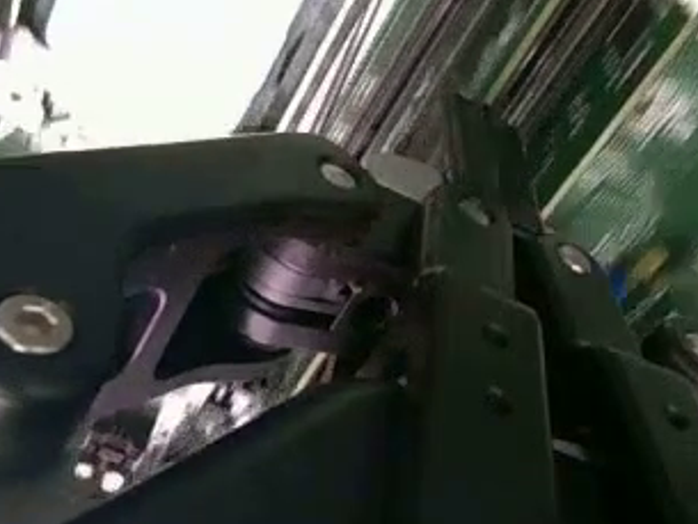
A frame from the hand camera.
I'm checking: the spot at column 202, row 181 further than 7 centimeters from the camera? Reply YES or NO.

YES

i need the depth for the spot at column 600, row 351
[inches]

4.1 inches

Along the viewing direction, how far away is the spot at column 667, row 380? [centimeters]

10.0 centimeters

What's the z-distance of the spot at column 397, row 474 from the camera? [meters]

0.076 meters

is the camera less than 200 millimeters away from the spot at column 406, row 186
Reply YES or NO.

YES

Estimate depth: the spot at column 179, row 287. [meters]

0.102 meters

